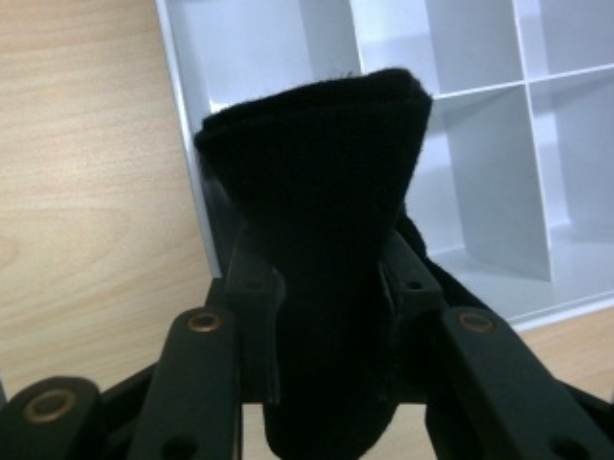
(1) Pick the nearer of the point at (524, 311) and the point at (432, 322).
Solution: The point at (432, 322) is nearer the lens.
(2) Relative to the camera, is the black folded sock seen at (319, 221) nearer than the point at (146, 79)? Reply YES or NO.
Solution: YES
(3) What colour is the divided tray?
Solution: The divided tray is white.
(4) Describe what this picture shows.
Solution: A gripper holds a folded piece of black fabric over a white tray with compartments, which sits on a light wood-grain surface.
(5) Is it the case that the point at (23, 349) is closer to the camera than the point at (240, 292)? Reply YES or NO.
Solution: NO
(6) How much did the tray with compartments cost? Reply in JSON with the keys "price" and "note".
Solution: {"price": null, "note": "The photo does not show what the tray cost, so I can't tell."}
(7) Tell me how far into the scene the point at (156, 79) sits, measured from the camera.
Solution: About 17.8 cm.
